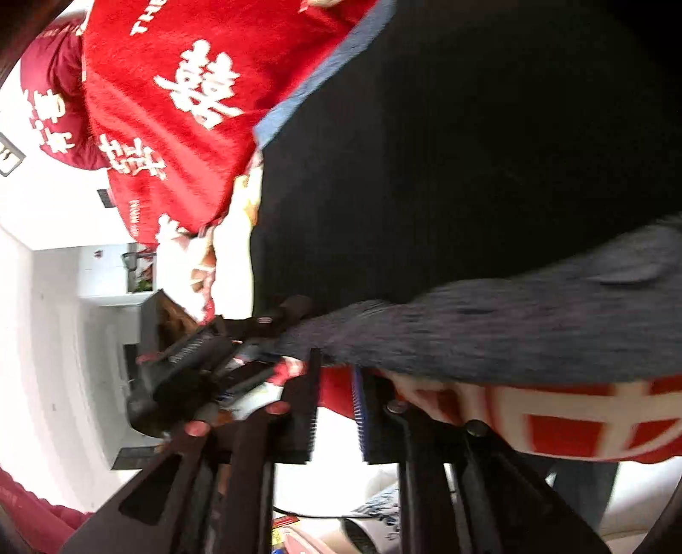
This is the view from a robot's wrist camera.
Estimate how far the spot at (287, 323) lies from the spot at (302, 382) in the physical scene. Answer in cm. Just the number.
9.3
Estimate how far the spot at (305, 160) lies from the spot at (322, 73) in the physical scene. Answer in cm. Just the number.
12.0
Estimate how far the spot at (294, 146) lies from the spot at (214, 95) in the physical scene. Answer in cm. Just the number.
25.9
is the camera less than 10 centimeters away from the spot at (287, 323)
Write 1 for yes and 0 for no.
0
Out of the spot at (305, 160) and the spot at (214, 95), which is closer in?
spot at (305, 160)
